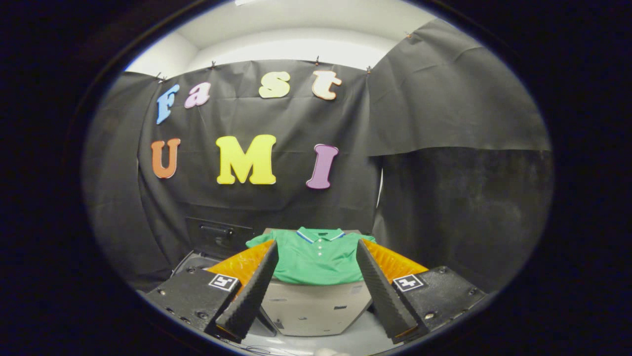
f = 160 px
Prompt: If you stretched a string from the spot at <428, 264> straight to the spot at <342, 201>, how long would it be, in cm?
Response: Approximately 64.0 centimetres

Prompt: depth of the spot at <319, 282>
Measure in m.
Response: Approximately 0.287 metres

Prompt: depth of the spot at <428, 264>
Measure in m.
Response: Approximately 0.474 metres

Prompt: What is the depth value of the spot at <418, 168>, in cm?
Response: Approximately 60.3 centimetres

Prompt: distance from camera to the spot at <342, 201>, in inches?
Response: Approximately 36.8 inches

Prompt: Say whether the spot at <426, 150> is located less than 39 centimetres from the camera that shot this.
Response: No

